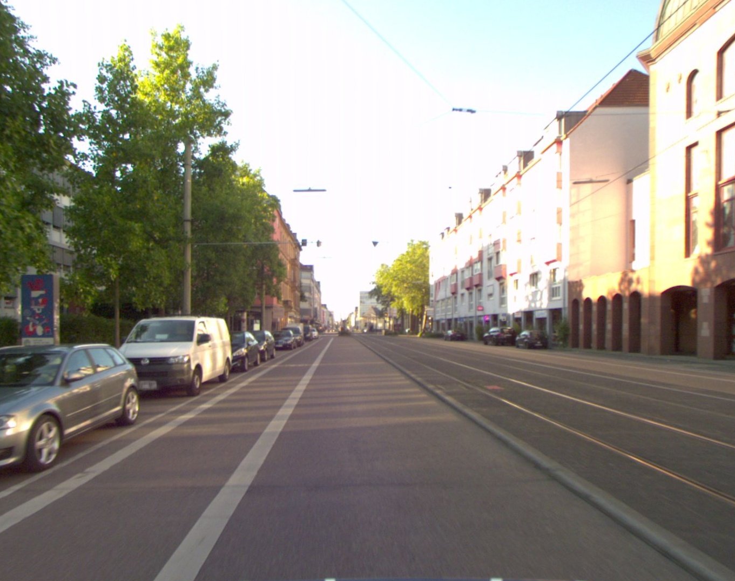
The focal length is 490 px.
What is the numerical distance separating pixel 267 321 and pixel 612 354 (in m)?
36.3

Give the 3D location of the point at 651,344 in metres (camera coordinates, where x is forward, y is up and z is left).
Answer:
(27.53, -3.04, -15.01)

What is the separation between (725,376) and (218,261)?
2815 cm

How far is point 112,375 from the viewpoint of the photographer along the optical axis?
24.5ft

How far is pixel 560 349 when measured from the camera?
45776mm

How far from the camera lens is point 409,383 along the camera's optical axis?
16.3m

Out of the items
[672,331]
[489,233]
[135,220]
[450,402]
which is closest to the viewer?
[450,402]

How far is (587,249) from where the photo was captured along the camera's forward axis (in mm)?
38194

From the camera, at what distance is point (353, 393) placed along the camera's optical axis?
14490 millimetres

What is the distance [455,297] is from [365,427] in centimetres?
6582

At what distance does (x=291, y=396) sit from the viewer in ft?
38.4

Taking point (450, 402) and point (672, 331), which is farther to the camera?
point (672, 331)

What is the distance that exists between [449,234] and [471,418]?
7363cm

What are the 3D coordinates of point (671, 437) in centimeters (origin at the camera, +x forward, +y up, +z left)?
(882, -259, -523)

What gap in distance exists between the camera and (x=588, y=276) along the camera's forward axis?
1496 inches

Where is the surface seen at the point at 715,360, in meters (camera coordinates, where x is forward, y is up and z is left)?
(23.31, -3.28, -15.51)

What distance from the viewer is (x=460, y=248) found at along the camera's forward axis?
72390 mm

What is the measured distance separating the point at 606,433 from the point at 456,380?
8.92 m

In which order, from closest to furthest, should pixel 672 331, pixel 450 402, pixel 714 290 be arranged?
pixel 450 402
pixel 714 290
pixel 672 331

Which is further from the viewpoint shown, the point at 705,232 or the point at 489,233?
the point at 489,233

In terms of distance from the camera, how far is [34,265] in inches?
382

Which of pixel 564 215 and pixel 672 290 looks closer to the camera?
pixel 672 290

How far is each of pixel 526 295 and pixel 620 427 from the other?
37776 mm
